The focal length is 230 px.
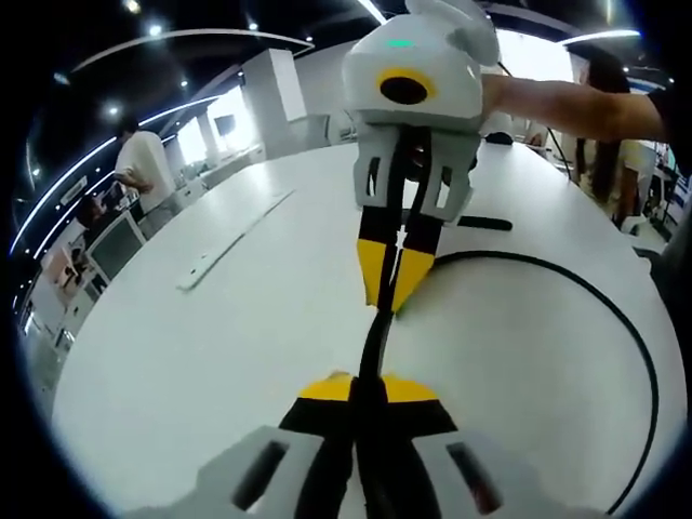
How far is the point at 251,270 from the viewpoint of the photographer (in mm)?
231

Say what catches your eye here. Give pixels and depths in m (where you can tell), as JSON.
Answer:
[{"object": "white desk", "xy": [195, 357], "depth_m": 0.148}, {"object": "long white strip", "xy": [228, 239], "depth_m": 0.308}, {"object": "black charging cable", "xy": [375, 336]}, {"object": "short black strip", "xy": [480, 222], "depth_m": 0.221}]

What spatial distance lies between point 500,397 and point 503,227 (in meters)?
0.18

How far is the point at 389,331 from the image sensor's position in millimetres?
147

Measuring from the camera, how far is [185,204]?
5.048 ft

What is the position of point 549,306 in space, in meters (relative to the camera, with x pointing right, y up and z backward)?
(0.142, -0.030, -0.129)

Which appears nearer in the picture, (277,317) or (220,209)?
(277,317)

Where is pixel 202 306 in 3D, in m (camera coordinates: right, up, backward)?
(-0.174, -0.042, -0.199)

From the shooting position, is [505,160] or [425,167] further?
[505,160]

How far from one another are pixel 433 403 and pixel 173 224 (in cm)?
79.6

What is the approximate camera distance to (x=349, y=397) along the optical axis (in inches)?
3.37

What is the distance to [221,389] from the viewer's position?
12.4 centimetres

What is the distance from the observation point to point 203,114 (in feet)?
10.03

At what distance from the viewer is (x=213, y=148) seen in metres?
3.26

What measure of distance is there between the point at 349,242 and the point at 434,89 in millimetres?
174

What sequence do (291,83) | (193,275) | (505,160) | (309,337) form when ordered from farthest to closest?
(291,83) → (505,160) → (193,275) → (309,337)

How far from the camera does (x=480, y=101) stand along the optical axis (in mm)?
81

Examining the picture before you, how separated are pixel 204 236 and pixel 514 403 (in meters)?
0.48
